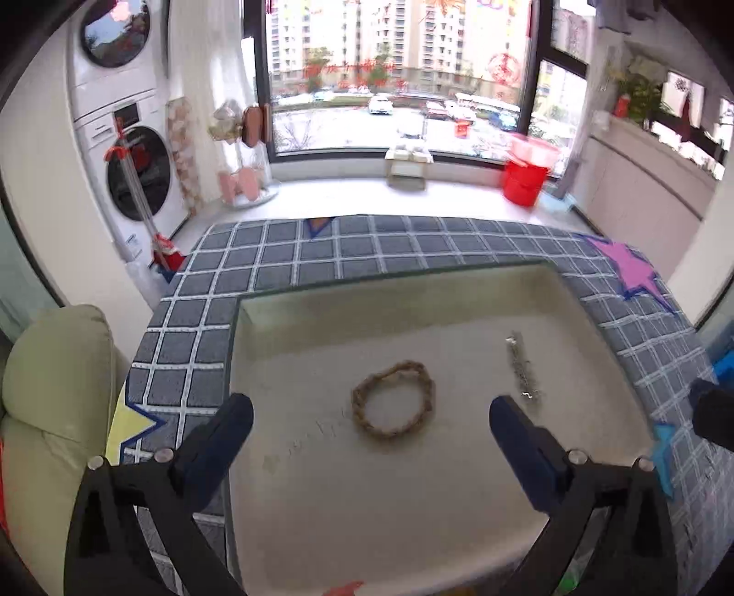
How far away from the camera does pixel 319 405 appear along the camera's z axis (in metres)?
0.206

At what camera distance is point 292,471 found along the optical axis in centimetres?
17.1

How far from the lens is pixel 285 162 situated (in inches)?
65.73

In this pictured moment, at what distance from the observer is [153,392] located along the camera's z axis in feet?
0.659

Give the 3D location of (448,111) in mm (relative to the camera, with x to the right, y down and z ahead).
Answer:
(523, -1347, 1480)

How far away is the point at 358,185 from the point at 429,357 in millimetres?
1667

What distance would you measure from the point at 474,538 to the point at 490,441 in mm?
76

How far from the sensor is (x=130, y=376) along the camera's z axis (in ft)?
0.682

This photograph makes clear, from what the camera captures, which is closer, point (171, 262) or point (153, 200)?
point (171, 262)

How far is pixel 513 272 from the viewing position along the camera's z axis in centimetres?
26.8

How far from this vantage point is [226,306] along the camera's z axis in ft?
0.889

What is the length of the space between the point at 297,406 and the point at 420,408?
3.71 inches

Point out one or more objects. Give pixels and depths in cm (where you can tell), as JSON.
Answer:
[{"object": "silver spiked hair clip", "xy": [521, 366], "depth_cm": 22.9}, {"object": "pale cushion", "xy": [50, 413]}, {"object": "beige lined tray", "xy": [368, 504], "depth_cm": 15.8}, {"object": "braided brown bracelet", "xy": [404, 366]}]

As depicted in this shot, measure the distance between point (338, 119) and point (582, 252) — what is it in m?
1.761

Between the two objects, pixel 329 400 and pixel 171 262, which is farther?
pixel 171 262

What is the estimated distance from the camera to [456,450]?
0.183 metres

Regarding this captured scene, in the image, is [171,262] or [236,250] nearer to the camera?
[236,250]

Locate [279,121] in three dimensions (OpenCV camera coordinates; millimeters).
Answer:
(-606, -1282, 1506)
